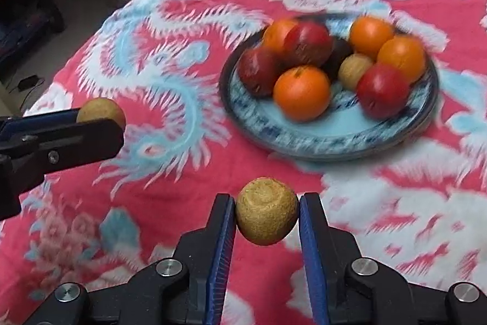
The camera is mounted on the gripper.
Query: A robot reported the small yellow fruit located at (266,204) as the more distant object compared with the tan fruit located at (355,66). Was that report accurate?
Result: no
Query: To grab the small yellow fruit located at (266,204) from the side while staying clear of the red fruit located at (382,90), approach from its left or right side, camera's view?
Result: left
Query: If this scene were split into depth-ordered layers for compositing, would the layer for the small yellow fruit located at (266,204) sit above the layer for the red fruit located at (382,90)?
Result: yes
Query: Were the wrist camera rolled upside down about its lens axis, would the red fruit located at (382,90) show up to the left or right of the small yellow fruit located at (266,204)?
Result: left
